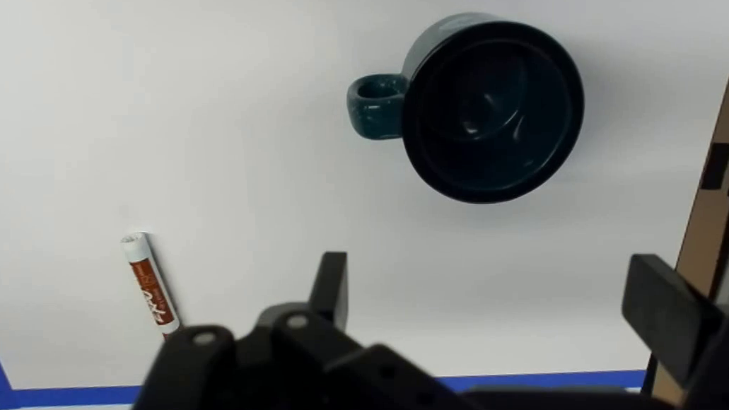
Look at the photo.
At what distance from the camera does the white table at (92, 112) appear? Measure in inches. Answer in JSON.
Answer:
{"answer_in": 14.9}
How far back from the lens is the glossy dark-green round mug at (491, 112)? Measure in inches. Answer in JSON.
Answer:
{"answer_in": 13.5}
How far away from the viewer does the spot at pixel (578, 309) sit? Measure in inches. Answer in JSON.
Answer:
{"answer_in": 18.1}
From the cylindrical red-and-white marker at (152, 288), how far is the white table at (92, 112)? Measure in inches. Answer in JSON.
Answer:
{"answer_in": 5.9}
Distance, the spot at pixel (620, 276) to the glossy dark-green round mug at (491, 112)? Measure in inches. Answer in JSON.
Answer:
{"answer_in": 8.3}
